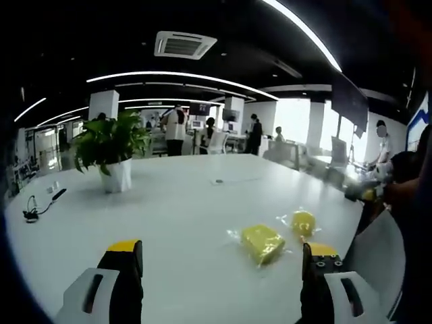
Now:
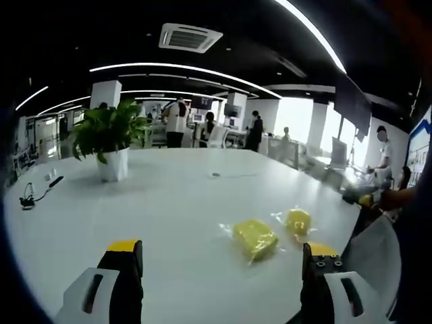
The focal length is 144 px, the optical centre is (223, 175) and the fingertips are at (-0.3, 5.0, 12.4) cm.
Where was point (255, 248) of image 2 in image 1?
[263, 252]
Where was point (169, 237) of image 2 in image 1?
[176, 245]
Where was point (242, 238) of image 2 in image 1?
[250, 243]
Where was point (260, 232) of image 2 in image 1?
[267, 236]
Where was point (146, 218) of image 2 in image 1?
[151, 227]
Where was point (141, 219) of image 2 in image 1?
[147, 229]
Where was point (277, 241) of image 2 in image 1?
[284, 243]
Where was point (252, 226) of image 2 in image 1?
[258, 230]
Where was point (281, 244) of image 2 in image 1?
[288, 246]
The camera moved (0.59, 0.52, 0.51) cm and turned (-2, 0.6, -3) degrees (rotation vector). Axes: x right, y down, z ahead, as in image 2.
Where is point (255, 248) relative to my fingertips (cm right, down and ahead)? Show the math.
Same point in image 1: (263, 252)
Lens distortion: too large to triangulate
Estimated depth ≈ 24.6 cm
Right of the camera ≈ 6.2 cm
Down from the camera ≈ 14.1 cm
From the fingertips = (right, down, depth) - fingertips = (6.2, 14.1, 24.6) - (-0.3, 5.0, 12.4) = (6.5, 9.1, 12.2) cm
Would closing now pinch that exact spot? no
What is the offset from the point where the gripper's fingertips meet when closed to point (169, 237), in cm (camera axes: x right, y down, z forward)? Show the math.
Same point in image 1: (176, 245)
Lens distortion: too large to triangulate
Estimated depth ≈ 26.7 cm
Right of the camera ≈ -11.2 cm
Down from the camera ≈ 13.0 cm
From the fingertips = (right, down, depth) - fingertips = (-11.2, 13.0, 26.7) - (-0.3, 5.0, 12.4) = (-10.9, 8.0, 14.3) cm
Would closing now pinch that exact spot? no
